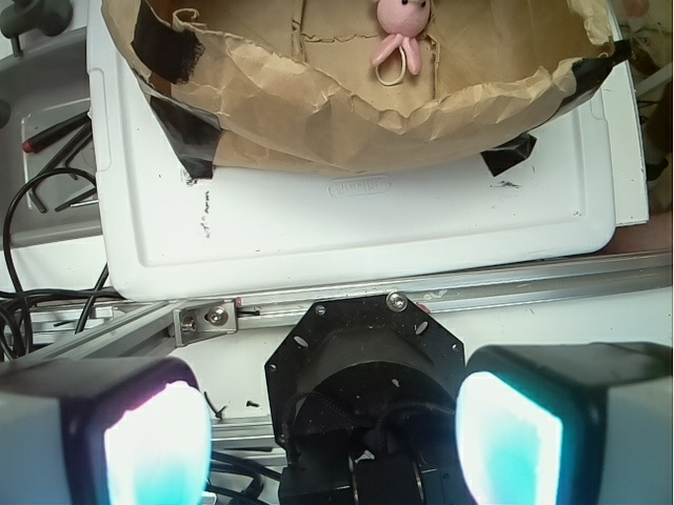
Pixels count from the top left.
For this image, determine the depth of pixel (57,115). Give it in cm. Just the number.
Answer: 28.0
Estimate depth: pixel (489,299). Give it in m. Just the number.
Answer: 0.262
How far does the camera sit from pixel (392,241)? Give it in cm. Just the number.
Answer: 26.3
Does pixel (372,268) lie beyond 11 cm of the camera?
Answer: Yes.
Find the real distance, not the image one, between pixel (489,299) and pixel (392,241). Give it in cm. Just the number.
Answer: 8.7
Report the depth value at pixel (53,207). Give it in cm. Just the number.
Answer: 27.8
